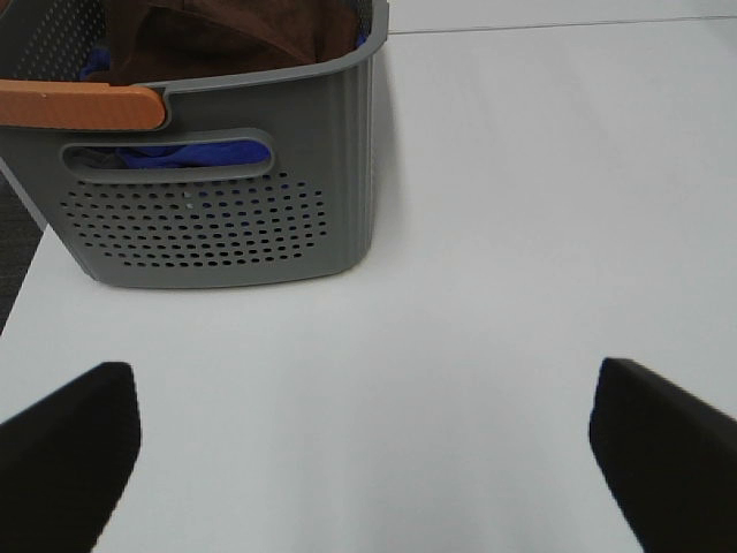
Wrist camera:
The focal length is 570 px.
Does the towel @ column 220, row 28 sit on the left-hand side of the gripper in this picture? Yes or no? yes
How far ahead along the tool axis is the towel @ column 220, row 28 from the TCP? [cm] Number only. 38.7
